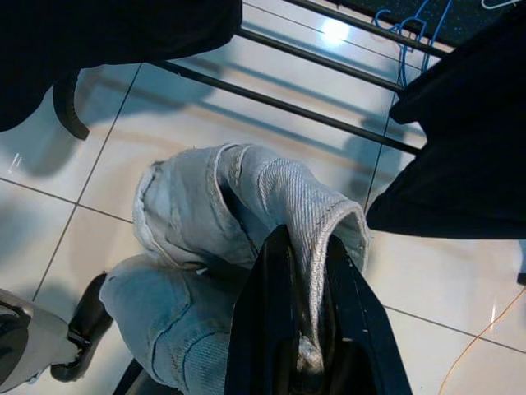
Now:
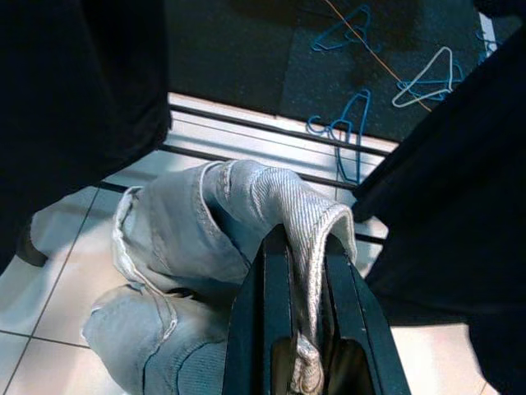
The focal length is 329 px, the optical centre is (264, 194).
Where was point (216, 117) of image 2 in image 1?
out of view
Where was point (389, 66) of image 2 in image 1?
out of view
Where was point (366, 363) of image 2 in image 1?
on the gripper
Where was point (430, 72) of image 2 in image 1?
out of view
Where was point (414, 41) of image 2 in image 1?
out of view
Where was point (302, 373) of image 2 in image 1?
moved
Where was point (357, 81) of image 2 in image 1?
out of view
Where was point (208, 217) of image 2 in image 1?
moved
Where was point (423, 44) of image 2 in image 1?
out of view
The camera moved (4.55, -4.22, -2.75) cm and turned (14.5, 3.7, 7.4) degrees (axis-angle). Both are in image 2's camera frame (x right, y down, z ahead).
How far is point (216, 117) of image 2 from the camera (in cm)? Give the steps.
In image 1: out of view, so can't triangulate
Depth ≈ 74.2 cm
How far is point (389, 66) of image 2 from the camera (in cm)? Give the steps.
In image 1: out of view, so can't triangulate
Depth ≈ 98.9 cm
